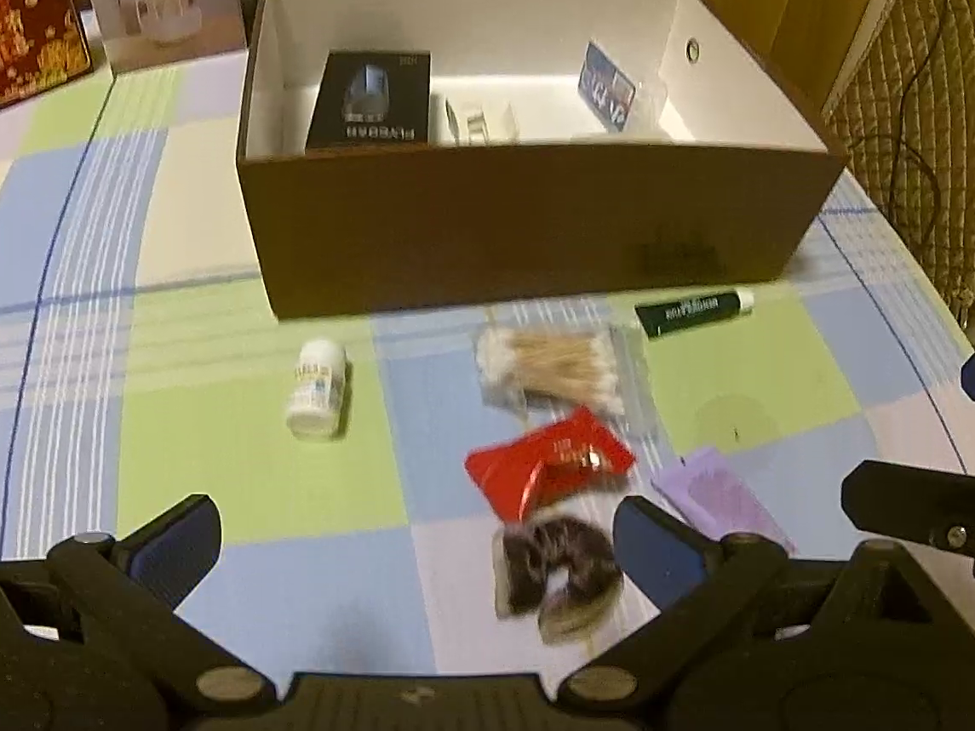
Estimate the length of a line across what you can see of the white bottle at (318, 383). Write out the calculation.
Real span ≈ 5.2 cm
Endpoints: (310, 436), (325, 339)
Span in pixels = √((325 - 310)² + (436 - 339)²) = 98 px
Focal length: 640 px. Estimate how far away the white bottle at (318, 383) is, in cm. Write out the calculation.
Depth = focal length × real span / span in pixels = 640 × 5.2 / 98 = 34.0 cm
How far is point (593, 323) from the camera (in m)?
0.372
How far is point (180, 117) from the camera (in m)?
0.480
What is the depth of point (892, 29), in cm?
67.9
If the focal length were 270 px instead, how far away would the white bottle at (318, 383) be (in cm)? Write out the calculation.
Depth = focal length × real span / span in pixels = 270 × 5.2 / 98 = 14.3 cm
